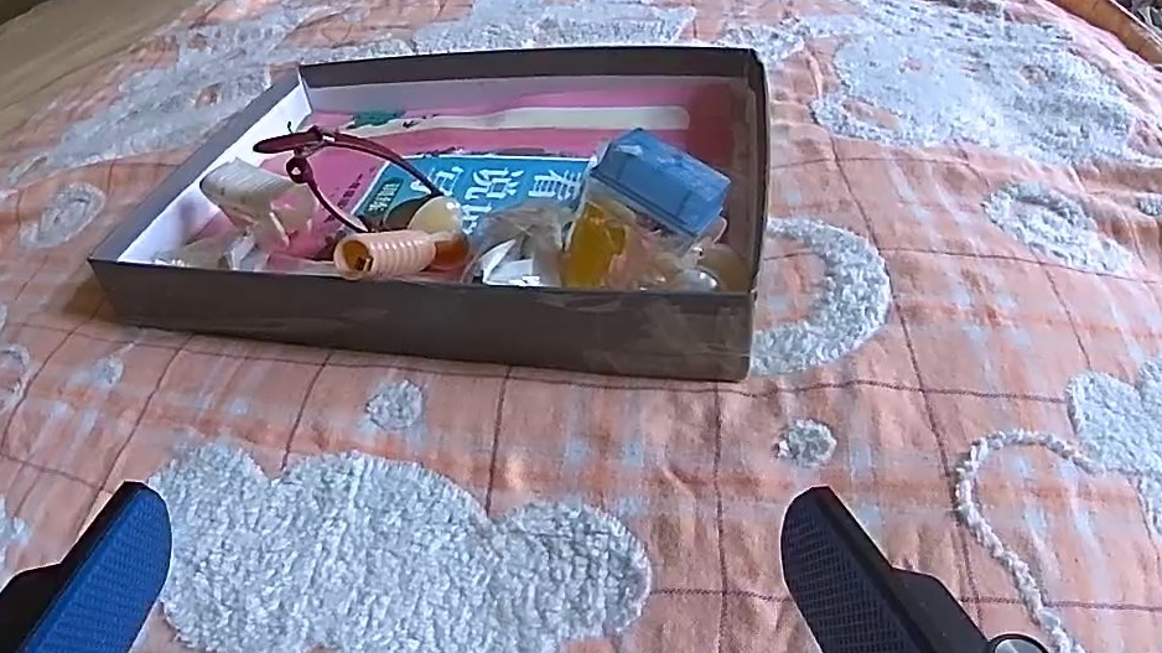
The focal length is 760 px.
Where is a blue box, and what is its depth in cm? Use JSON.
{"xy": [655, 179], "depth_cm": 25.5}
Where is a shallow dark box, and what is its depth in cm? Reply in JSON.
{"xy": [421, 316], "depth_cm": 28.5}
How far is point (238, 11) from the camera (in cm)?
80.3
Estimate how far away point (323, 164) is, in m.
0.446
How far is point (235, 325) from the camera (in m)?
0.326
